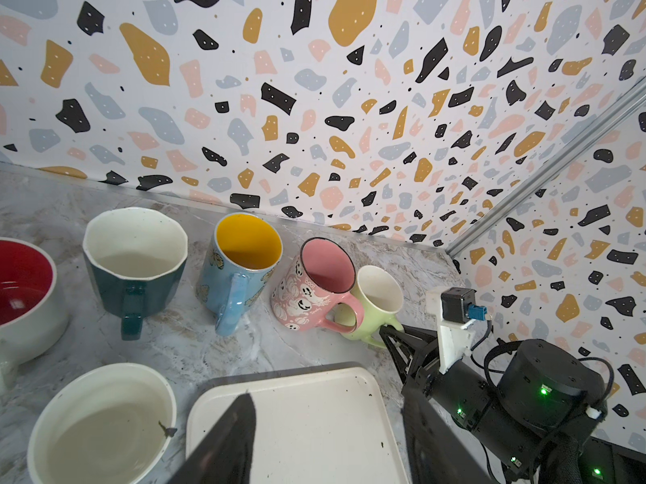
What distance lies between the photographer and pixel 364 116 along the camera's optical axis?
1.536 ft

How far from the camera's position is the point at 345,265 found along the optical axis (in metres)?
0.397

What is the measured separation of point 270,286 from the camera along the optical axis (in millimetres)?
447

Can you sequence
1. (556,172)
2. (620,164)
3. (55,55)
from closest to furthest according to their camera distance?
(55,55)
(620,164)
(556,172)

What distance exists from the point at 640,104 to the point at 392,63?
0.595m

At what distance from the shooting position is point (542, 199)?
700 mm

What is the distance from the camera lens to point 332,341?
440mm

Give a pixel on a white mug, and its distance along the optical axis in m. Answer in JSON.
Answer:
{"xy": [102, 422], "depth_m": 0.261}

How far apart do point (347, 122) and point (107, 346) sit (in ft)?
1.440

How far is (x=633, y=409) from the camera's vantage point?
517 millimetres

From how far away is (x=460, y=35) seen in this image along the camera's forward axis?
41.0 cm

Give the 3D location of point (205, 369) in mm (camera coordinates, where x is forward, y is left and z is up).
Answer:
(329, 143, -146)

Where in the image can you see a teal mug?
(135, 268)

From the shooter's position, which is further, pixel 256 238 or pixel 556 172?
pixel 556 172

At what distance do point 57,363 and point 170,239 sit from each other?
15.4cm

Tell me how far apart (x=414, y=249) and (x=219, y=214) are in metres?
0.513

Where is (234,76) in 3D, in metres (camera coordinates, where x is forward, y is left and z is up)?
(0.376, 0.118, 0.206)

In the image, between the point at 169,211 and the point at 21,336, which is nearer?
the point at 21,336

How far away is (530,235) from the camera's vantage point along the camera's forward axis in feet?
2.329
